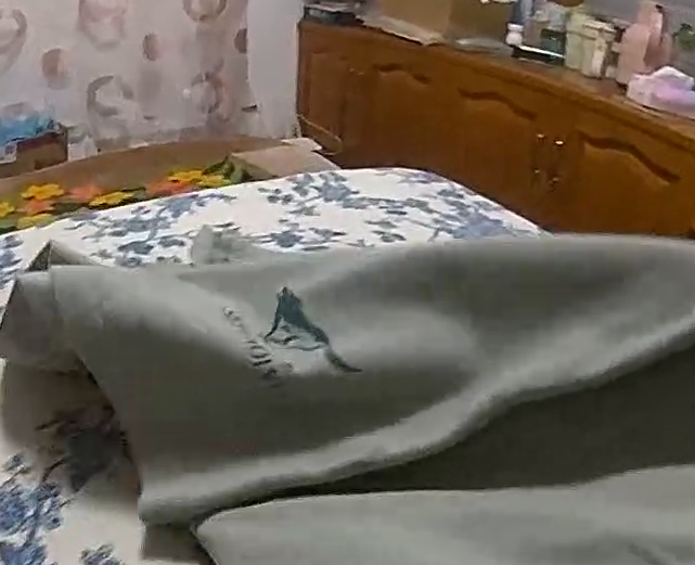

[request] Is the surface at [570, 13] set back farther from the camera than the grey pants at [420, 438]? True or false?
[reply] true
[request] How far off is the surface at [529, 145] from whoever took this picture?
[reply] 1.50 metres
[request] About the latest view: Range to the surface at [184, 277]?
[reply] 0.21 metres
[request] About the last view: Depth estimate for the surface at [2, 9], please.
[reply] 1.66 metres
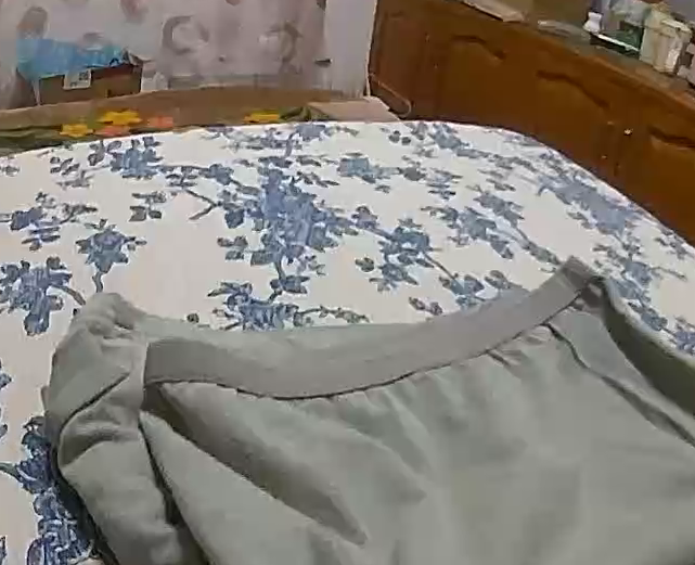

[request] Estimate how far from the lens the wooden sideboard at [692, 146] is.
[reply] 1.27 metres
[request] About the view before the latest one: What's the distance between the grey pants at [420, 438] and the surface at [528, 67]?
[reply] 1.56 metres
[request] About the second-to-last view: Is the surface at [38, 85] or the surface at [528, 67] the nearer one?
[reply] the surface at [528, 67]
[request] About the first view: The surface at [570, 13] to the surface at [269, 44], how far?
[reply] 0.97 metres
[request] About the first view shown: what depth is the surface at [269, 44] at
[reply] 2.15 metres
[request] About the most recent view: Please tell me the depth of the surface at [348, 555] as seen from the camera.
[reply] 0.14 metres
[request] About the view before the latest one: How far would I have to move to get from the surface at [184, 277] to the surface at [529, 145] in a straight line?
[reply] 1.40 metres
